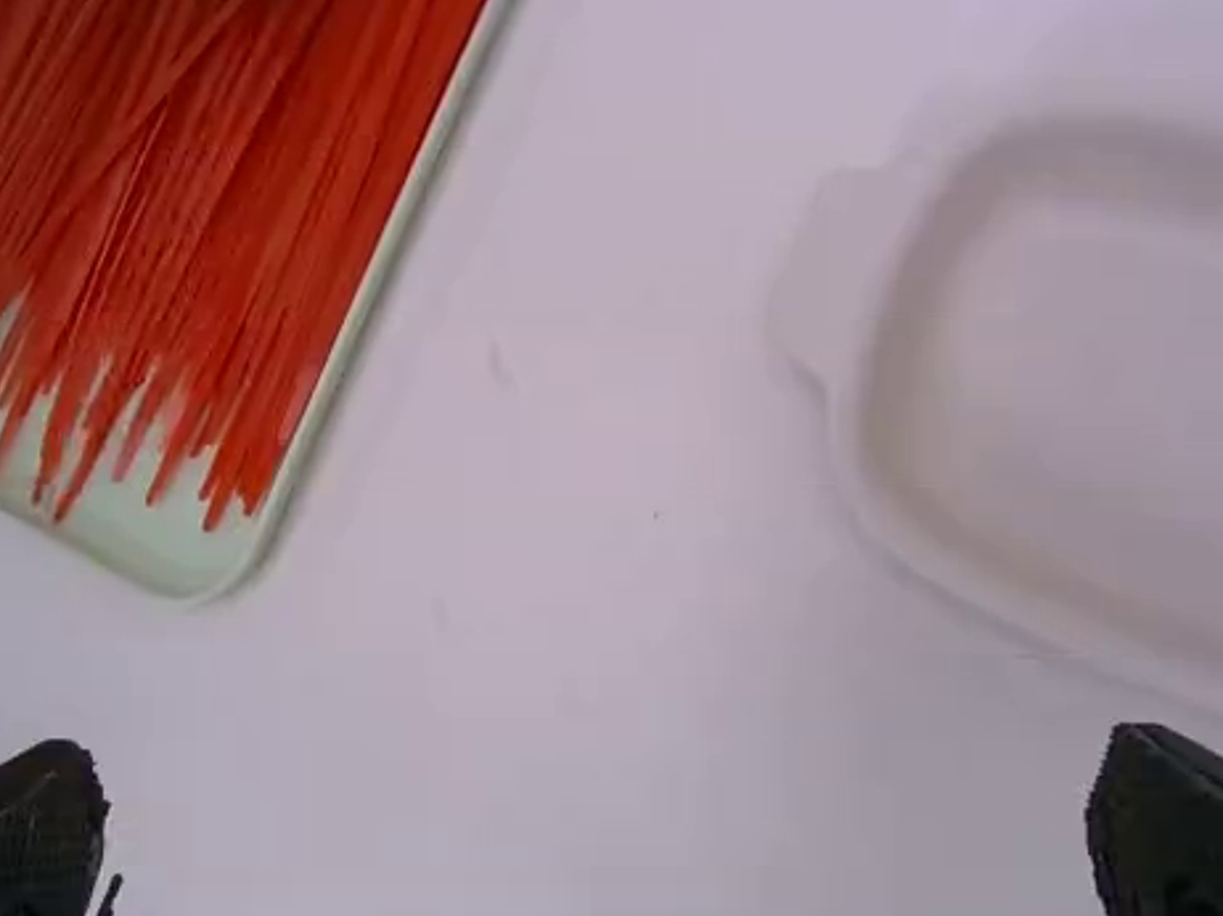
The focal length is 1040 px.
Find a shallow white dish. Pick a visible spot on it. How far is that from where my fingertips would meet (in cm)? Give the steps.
Where the fingertips would meet: pixel (601, 792), depth ≈ 9.5 cm
Shallow white dish: pixel (1144, 403), depth ≈ 29.7 cm
Forward = object depth - fingertip depth = 29.7 - 9.5 = 20.2 cm
Right of the fingertips ≈ 15.8 cm
Down from the fingertips ≈ -3.7 cm
Distance = sqrt(forward^2 + right^2 + down^2) = sqrt(20.2^2 + 15.8^2 + (-3.7)^2) = 25.9 cm
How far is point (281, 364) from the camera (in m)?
0.366
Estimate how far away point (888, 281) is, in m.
0.283
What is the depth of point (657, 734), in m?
0.320
